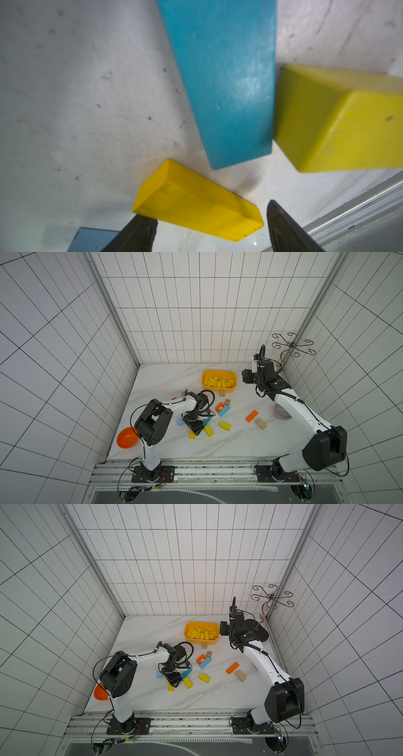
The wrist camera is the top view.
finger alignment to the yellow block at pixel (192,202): left 8 mm / up 23 mm
